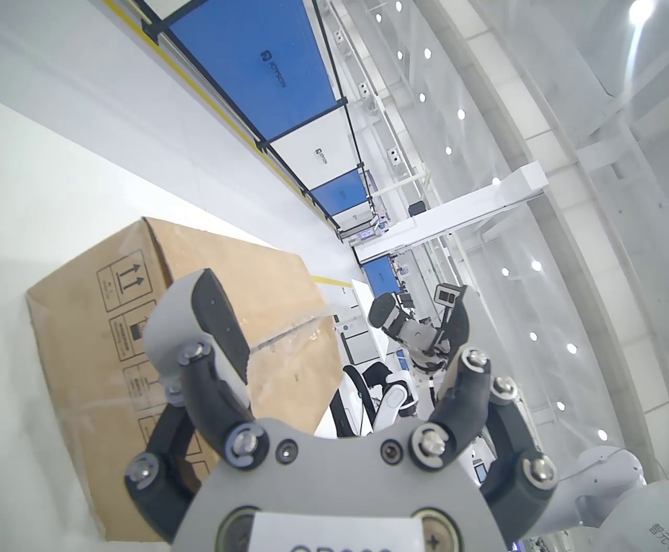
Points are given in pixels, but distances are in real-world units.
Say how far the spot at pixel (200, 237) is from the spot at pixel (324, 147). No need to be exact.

3.7 meters

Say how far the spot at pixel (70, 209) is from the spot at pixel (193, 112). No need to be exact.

2.1 meters

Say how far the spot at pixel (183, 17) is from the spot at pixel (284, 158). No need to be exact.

1.8 meters

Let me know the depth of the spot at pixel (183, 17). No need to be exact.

1.6 meters

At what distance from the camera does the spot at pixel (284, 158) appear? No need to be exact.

3.4 meters

